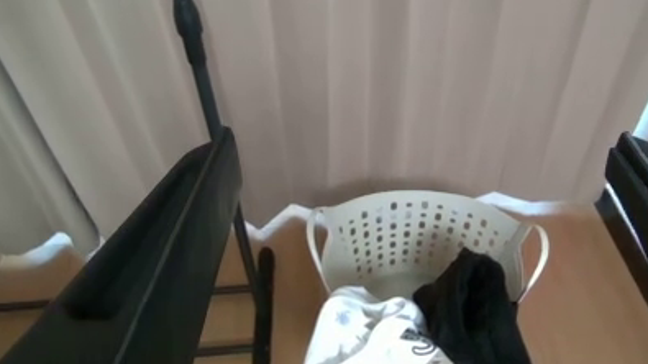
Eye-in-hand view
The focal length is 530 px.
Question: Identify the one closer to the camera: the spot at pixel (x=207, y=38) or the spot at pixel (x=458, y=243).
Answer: spot at pixel (x=207, y=38)

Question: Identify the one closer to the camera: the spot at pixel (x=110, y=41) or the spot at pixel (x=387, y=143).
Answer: spot at pixel (x=110, y=41)

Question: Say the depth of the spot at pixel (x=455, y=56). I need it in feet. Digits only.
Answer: 3.7

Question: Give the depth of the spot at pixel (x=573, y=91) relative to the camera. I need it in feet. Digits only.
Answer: 4.0

